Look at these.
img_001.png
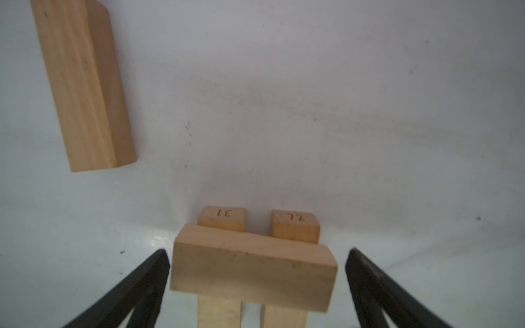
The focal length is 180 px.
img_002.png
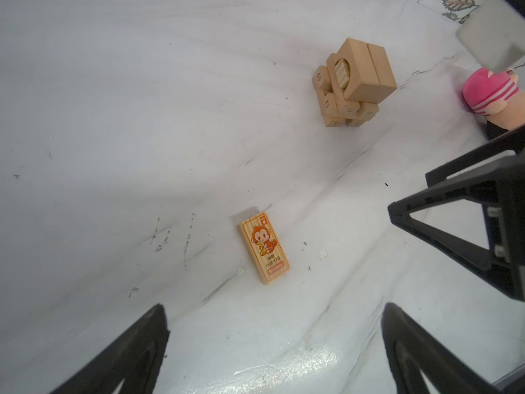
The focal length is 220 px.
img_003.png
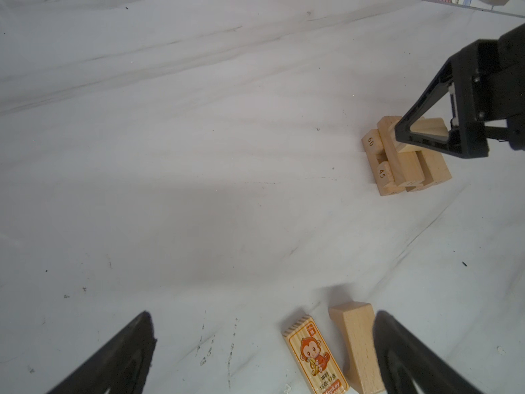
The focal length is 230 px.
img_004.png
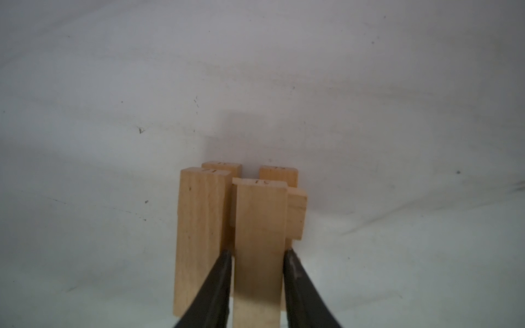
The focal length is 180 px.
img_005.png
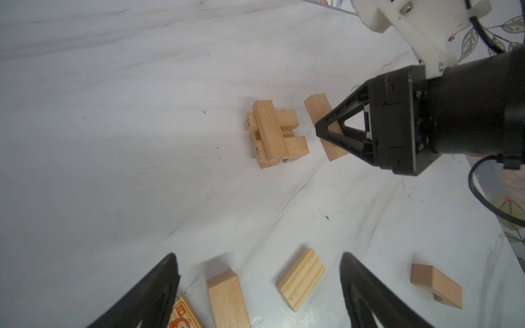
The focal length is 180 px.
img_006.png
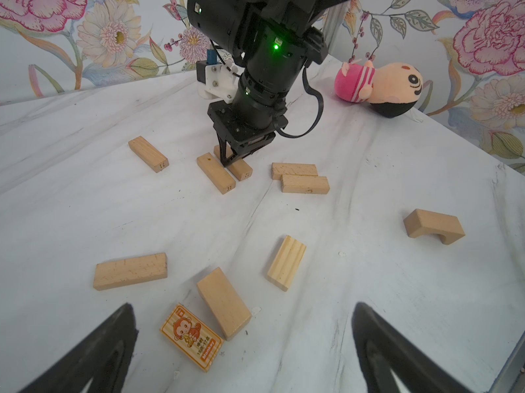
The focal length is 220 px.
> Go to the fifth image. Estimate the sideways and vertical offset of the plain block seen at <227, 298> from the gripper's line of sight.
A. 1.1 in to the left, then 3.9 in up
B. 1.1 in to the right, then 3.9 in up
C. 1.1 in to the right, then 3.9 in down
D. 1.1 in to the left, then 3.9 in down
D
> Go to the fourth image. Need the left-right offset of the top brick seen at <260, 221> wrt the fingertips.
0.1 in to the right.
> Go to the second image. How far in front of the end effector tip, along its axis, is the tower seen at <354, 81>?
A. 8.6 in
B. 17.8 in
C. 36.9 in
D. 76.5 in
A
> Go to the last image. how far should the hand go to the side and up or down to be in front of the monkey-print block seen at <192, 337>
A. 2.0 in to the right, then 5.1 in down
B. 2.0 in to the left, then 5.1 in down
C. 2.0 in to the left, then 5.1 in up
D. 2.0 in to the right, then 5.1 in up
B
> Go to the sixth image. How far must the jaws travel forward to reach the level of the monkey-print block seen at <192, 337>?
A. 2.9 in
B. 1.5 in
A
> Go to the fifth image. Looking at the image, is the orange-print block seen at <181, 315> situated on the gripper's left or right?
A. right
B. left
B
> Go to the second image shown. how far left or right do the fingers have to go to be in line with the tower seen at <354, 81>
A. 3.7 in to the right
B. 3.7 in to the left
A
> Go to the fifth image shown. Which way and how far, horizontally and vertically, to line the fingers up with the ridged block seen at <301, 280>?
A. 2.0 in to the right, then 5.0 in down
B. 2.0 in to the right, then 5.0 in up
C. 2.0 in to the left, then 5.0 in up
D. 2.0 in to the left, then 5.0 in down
A
